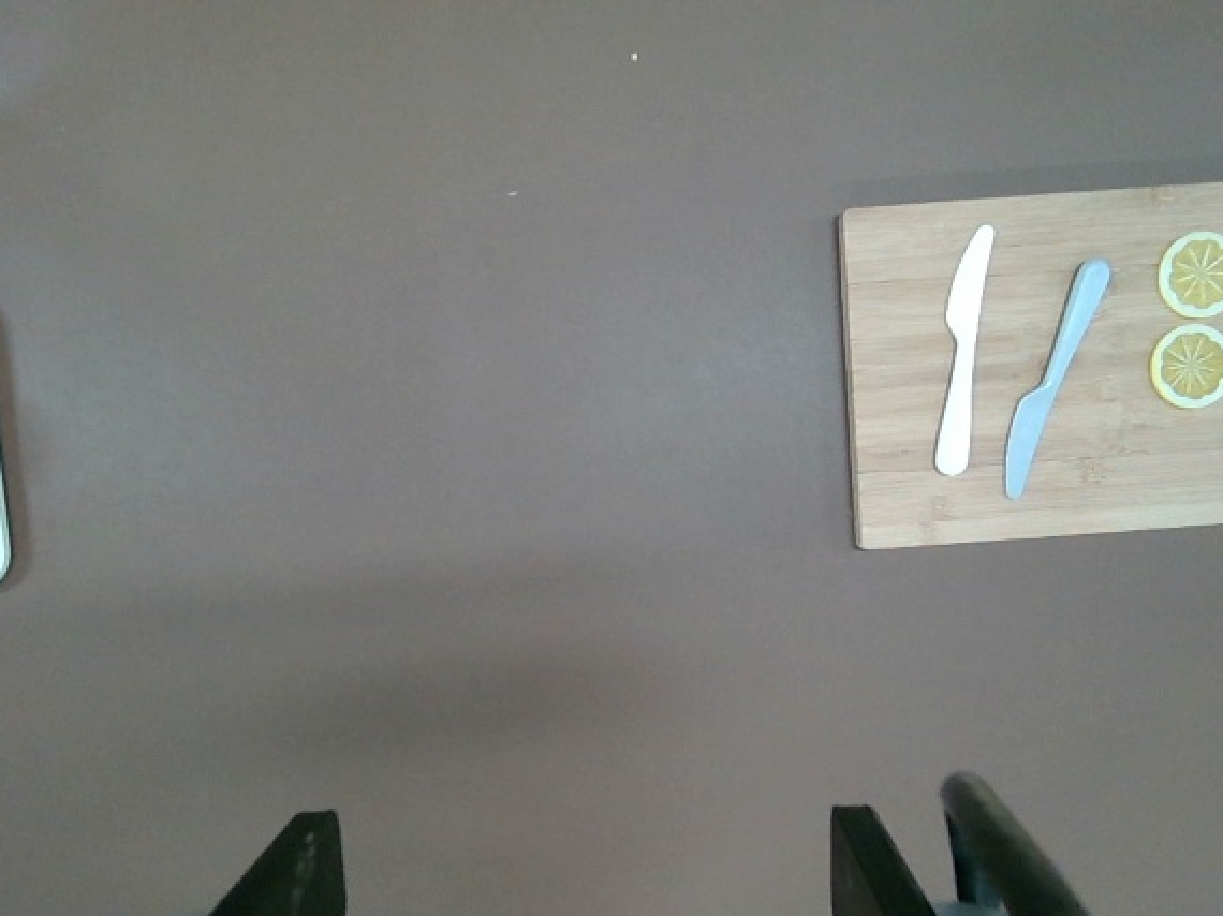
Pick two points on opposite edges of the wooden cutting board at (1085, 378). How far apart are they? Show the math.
Physical size ≈ 24.0 cm
Opposite edges: (1072, 191), (1096, 532)
Size in the image = √((1096 − 1072)² + (532 − 191)²) = 342 px
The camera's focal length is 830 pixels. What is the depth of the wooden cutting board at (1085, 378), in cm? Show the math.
Distance = focal length × physical size / size in the image = 830 × 24.0 / 342 = 58.2 cm
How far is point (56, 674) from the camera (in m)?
0.610
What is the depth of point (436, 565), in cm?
60.4
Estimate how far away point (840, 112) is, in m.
0.579
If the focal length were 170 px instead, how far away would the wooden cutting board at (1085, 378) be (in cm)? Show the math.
Distance = focal length × physical size / size in the image = 170 × 24.0 / 342 = 11.9 cm
